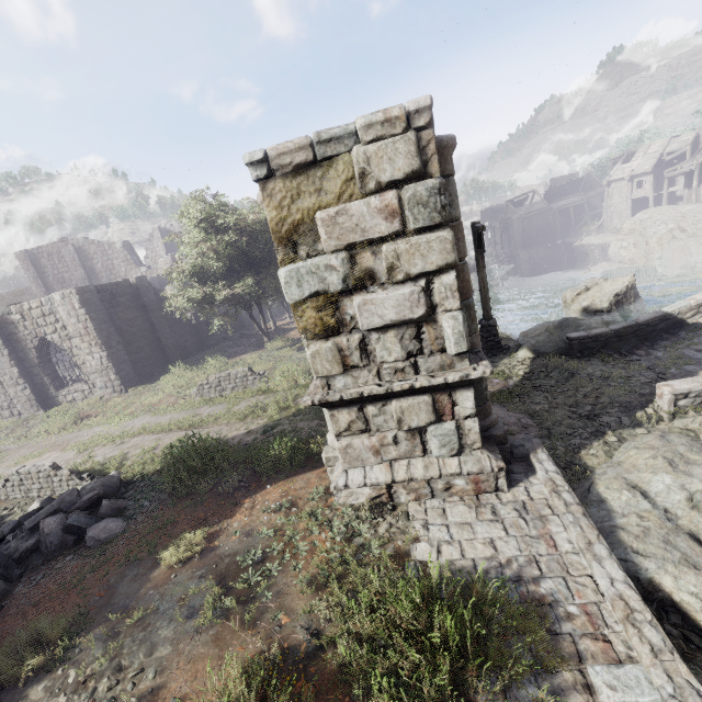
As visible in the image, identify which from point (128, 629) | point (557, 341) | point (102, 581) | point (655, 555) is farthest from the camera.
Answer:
point (557, 341)

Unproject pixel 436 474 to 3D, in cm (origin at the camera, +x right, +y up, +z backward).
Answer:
(147, -213, -607)

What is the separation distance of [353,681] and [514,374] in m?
9.57

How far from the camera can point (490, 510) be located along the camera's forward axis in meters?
5.73

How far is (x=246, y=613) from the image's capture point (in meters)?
4.67

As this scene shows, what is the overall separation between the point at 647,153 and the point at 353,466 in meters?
60.1

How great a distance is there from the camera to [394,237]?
504 cm

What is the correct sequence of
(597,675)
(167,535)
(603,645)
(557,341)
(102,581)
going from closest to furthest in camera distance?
(597,675)
(603,645)
(102,581)
(167,535)
(557,341)

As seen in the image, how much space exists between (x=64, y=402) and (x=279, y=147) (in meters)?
21.8

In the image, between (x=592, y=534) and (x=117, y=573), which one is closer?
(x=592, y=534)

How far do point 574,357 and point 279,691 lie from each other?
10.7 metres

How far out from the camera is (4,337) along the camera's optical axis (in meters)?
18.3

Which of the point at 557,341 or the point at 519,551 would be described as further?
the point at 557,341

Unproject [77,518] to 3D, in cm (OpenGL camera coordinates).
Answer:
(-611, -373, -783)

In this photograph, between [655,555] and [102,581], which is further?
[102,581]

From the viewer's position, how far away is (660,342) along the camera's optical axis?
1026 centimetres

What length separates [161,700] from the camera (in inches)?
157

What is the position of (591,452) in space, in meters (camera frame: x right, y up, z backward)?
(4.92, -2.07, -7.18)

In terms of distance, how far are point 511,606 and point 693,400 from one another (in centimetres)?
646

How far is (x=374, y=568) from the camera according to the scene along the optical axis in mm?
5160

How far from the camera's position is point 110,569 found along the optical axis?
6.36 meters

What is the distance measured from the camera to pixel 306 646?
14.0 feet

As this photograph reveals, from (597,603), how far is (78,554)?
895 centimetres
